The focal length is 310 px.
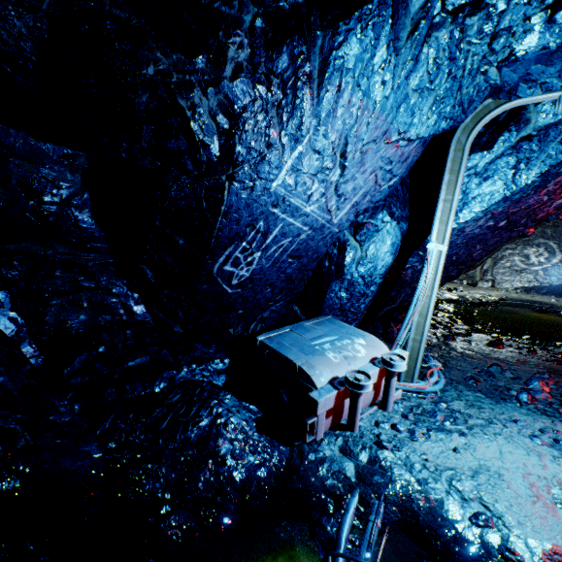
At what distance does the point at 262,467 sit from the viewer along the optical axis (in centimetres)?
268

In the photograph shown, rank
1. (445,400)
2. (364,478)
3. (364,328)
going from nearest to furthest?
(364,478), (445,400), (364,328)

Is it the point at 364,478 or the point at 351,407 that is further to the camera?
the point at 351,407

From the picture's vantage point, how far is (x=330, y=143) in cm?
310

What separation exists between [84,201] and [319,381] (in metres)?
2.99

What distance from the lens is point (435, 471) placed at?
2.81 metres

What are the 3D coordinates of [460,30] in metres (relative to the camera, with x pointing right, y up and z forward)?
(1.59, 2.24, 2.77)

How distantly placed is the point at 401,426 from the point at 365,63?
138 inches

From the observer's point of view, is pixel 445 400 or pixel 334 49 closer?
pixel 334 49

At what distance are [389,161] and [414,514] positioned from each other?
348cm

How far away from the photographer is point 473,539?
2.25 m

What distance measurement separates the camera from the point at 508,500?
2.55 metres

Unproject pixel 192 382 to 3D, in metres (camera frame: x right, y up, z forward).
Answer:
(-0.92, -1.04, 3.20)

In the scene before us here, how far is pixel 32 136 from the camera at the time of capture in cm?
256

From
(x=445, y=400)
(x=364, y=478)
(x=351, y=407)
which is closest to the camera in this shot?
(x=364, y=478)

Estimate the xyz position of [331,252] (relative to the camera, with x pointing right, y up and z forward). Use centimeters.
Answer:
(70, 40, 435)

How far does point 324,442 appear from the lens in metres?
3.08

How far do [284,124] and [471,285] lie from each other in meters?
17.9

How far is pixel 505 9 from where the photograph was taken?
2563 millimetres

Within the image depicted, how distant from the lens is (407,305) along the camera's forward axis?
20.4 ft

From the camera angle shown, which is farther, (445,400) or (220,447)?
(445,400)

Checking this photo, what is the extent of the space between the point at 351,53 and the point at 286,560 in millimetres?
3742

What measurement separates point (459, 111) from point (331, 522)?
416 centimetres
